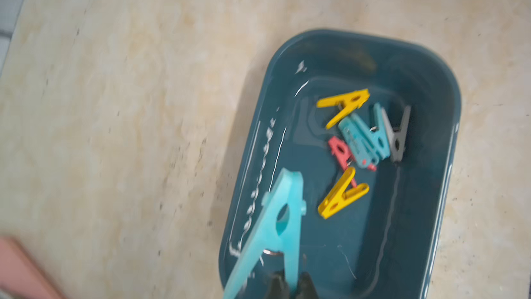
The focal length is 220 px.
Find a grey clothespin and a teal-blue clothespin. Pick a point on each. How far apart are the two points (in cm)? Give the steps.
Grey clothespin: pixel (397, 133), depth ≈ 22.2 cm
Teal-blue clothespin: pixel (368, 143), depth ≈ 22.7 cm
Offset in the image plane ≈ 3.0 cm
Depth offset = 22.7 − 22.2 = 0.5 cm
Total distance = √(offset in the image plane² + depth offset²) = √(3.0² + 0.5²) = 3.0 cm
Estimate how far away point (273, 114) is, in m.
0.212
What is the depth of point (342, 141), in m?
0.233
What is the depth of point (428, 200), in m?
0.177
